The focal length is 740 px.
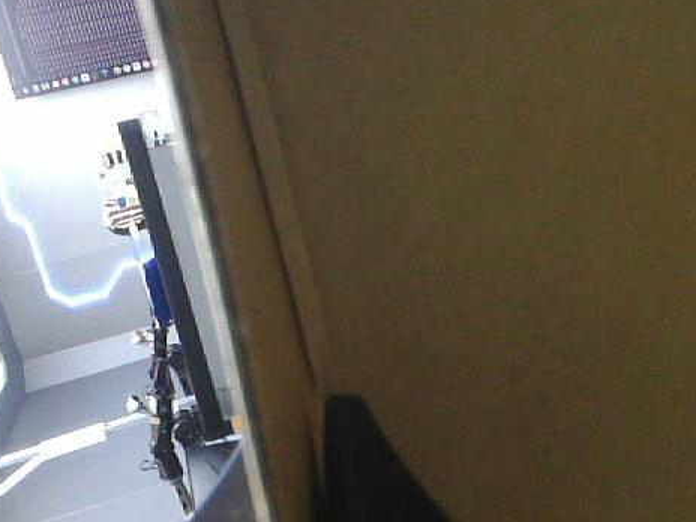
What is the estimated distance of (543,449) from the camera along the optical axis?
0.145 m

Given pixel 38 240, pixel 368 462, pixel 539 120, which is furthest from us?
pixel 38 240

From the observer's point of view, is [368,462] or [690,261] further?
[690,261]

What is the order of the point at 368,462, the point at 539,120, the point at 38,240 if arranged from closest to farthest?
the point at 368,462, the point at 539,120, the point at 38,240

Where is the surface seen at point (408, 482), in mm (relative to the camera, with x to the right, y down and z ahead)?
(7, 26, 90)

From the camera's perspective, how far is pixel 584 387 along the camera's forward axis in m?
0.143

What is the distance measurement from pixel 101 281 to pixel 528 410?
339.2cm

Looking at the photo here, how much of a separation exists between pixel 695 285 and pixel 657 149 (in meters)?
0.027

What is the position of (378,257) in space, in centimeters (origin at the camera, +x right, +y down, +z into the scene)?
(0.5, -0.1, 13.3)

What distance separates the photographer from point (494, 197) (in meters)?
0.134

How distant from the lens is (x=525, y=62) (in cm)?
13.1

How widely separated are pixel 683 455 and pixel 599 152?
0.203 ft

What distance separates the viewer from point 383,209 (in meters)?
0.131

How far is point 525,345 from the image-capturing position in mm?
140

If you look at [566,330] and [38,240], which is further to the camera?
[38,240]

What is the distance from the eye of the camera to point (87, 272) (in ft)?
10.823

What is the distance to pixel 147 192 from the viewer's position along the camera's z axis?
732 millimetres

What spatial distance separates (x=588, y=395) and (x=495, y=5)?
73mm

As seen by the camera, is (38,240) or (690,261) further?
(38,240)

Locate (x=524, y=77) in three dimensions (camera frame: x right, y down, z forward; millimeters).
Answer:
(30, -32, 131)

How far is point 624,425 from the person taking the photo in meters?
0.146

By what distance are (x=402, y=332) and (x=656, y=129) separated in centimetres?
5.7

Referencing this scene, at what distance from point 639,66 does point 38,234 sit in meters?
3.357
